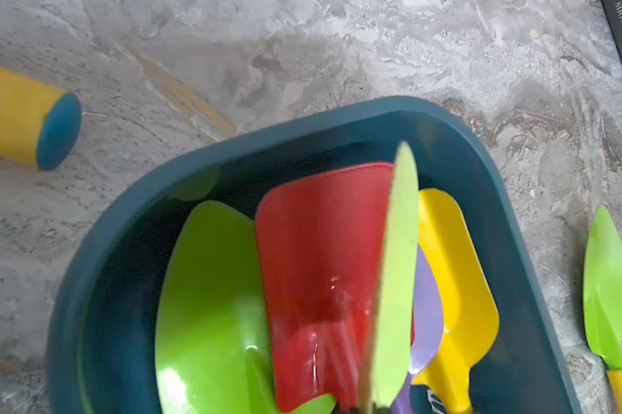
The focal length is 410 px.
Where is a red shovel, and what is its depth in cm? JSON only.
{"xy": [320, 216], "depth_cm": 16.3}
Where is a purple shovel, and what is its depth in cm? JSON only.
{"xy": [426, 297], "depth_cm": 19.8}
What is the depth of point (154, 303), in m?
0.152
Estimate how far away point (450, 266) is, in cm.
19.7
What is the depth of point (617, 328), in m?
0.320
